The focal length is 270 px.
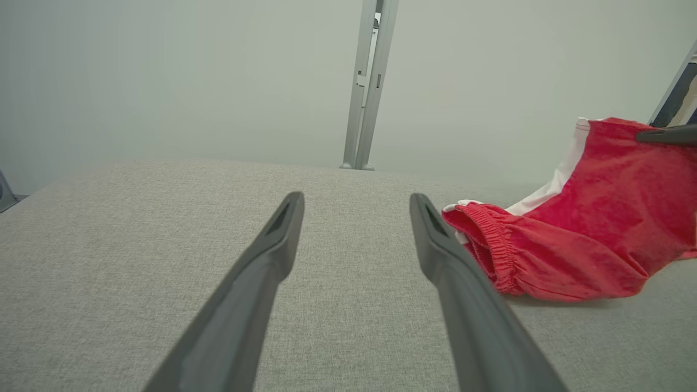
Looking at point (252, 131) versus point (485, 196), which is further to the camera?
point (252, 131)

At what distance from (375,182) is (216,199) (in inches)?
9.45

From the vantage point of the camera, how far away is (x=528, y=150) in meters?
0.851

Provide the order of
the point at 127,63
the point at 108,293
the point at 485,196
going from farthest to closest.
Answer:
the point at 127,63 > the point at 485,196 > the point at 108,293

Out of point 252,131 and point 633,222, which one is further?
point 252,131

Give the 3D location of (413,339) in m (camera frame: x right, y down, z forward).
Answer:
(0.054, 0.126, 0.214)

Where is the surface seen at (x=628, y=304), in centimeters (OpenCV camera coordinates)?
(31.1, 13.1, 27.4)

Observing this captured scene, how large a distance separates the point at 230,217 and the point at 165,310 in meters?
0.121

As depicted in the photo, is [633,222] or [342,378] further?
[633,222]

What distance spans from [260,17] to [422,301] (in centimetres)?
67.1

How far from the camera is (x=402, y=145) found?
2.625ft

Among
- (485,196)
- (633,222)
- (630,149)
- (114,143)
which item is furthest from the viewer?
(114,143)

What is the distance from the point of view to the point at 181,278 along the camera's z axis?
23.5 cm

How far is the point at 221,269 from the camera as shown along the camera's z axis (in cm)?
24.8

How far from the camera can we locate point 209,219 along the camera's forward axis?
1.001ft

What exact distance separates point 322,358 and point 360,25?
0.679 metres

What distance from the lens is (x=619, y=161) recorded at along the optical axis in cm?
29.5

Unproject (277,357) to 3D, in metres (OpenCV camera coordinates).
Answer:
(-0.051, 0.126, 0.192)

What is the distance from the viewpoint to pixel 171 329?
0.197 meters

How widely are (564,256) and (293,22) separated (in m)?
0.673

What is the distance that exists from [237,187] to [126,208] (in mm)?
130

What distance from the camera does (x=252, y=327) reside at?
0.205 feet

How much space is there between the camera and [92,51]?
0.595 metres
